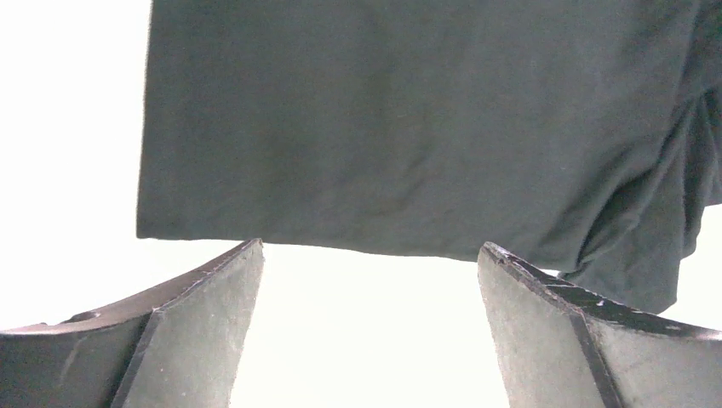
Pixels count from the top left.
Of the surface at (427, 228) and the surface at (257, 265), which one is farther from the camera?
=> the surface at (427, 228)
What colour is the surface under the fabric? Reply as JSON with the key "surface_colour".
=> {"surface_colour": "white"}
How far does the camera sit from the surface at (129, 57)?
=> approx. 7.1 in
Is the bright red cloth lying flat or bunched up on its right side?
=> The cloth is dark grey or black rather than red, and it's bunched up on its right side.
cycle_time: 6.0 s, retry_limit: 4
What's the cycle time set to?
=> The cycle time is 6.0 s.
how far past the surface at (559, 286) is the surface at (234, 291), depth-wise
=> approx. 0.9 in
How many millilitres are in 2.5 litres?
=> There are 2500 millilitres in 2.5 litres.
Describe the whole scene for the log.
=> A dark piece of fabric lies on a bright white surface, mostly flat on the left and folded or bunched on the right. Two grey gripper fingers with dark edges reach in from the bottom corners, with an open gap between them.
